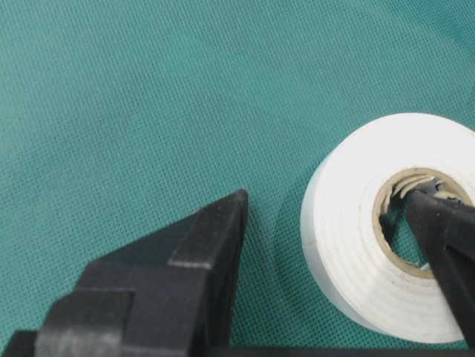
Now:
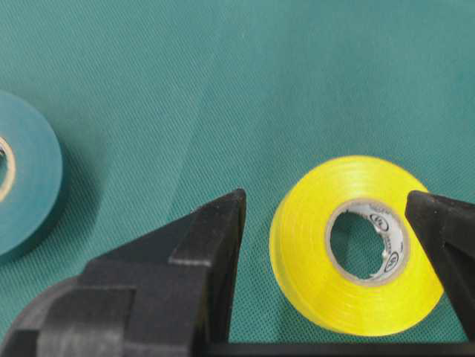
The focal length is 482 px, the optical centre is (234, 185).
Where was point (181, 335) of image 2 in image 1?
on the gripper
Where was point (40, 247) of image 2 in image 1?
out of view
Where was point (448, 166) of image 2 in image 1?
out of view
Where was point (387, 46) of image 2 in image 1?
out of view
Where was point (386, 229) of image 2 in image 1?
out of view
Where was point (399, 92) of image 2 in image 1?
out of view
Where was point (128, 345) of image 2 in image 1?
on the gripper
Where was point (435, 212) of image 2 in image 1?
on the gripper
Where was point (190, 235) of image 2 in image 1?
on the gripper
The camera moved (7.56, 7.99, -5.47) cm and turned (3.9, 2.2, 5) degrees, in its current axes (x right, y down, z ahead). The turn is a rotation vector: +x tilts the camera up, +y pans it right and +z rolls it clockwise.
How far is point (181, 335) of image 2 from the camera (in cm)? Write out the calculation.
In image 1: it moves with the camera, so can't triangulate
Depth ≈ 7.2 cm
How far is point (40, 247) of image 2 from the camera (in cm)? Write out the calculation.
In image 1: out of view, so can't triangulate
Depth ≈ 19.7 cm
